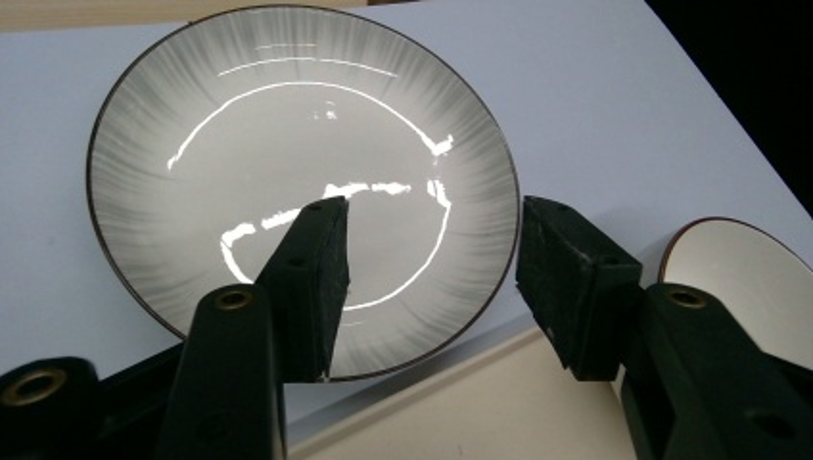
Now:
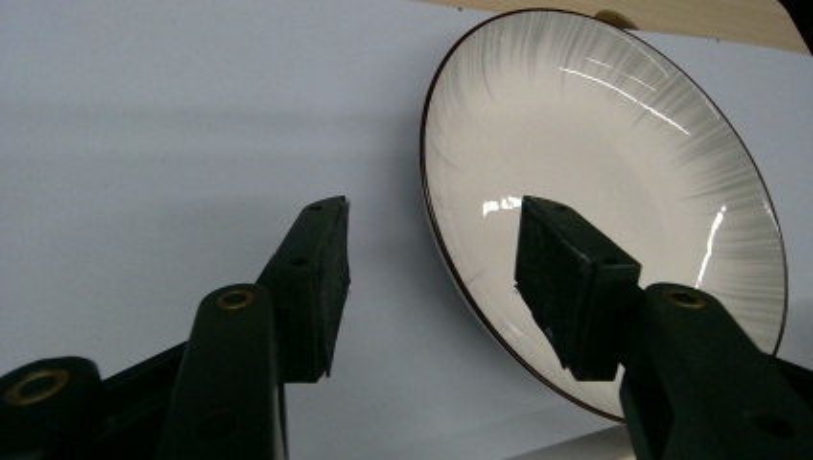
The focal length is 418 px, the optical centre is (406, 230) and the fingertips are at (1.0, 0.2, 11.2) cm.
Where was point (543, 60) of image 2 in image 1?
[268, 53]
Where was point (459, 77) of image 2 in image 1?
[157, 93]
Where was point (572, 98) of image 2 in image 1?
[312, 84]
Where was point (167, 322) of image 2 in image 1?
out of view
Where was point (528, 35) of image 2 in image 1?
[236, 34]
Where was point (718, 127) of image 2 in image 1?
[452, 80]
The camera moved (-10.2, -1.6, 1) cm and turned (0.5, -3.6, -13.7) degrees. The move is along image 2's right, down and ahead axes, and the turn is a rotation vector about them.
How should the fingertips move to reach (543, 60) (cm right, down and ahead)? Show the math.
Same point in image 1: (268, 53)
Lens distortion: small
Without the rotation = (268, 53) rotated by (-0.5, 3.6, 13.7) degrees = (341, 36)
Disparity in x = 341 - 543 = -202 px
Pixels from centre = 341 - 406 = -65 px
Depth = (focal length · move right - pixels from centre · move ahead) / disparity = (418 · (-10.2) - (-65) · 1) / (-202) = (-4263.6 - (-65)) / (-202) = -4198.6 / (-202) = 20.8 cm
Right of the camera = (x - centre x) · depth / focal length = (543 - 406) · 20.8 / 418 = 6.8 cm
Down from the camera = (y - centre y) · depth / focal length = (60 - 230) · 20.8 / 418 = -8.5 cm
From the fingertips = (right, down, depth) - fingertips = (6.8, -8.5, 20.8) - (1.0, 0.2, 11.2) = (5.8, -8.7, 9.6) cm
If I closed now, would that point be between the fingertips? no
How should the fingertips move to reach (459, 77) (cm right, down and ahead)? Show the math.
Same point in image 1: (157, 93)
Lens distortion: small
Without the rotation = (157, 93) rotated by (-0.5, 3.6, 13.7) degrees = (229, 51)
Disparity in x = 229 - 459 = -230 px
Pixels from centre = 229 - 406 = -177 px
Depth = (focal length · move right - pixels from centre · move ahead) / disparity = (418 · (-10.2) - (-177) · 1) / (-230) = (-4263.6 - (-177)) / (-230) = -4086.6 / (-230) = 17.8 cm
Right of the camera = (x - centre x) · depth / focal length = (459 - 406) · 17.8 / 418 = 2.3 cm
Down from the camera = (y - centre y) · depth / focal length = (77 - 230) · 17.8 / 418 = -6.5 cm
From the fingertips = (right, down, depth) - fingertips = (2.3, -6.5, 17.8) - (1.0, 0.2, 11.2) = (1.3, -6.7, 6.6) cm
If I closed now, would that point be between the fingertips? no
